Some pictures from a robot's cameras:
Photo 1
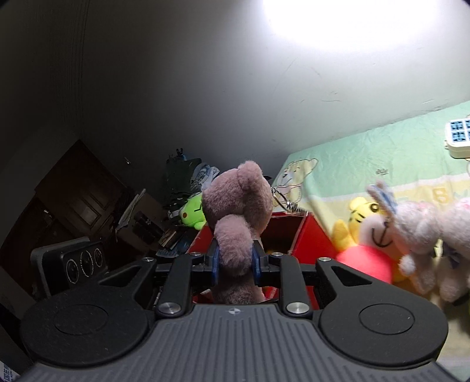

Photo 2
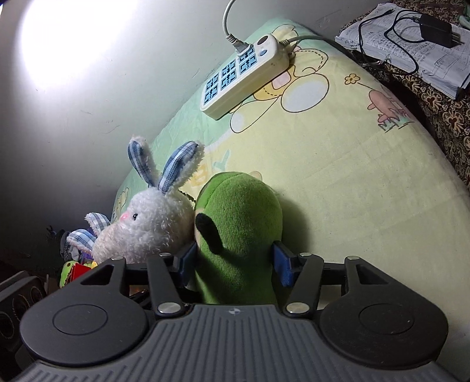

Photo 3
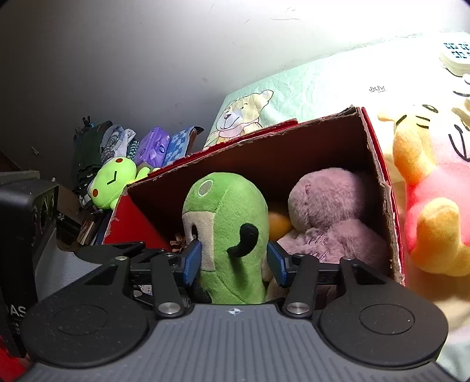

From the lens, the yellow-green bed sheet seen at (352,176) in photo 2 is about sixteen centimetres away.
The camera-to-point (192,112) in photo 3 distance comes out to sixty-nine centimetres.
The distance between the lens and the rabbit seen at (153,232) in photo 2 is fourteen centimetres.
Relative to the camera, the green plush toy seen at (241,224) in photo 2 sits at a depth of twelve centimetres.
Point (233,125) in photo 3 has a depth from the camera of forty-seven centimetres.
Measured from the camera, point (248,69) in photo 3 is fifty-three centimetres away.
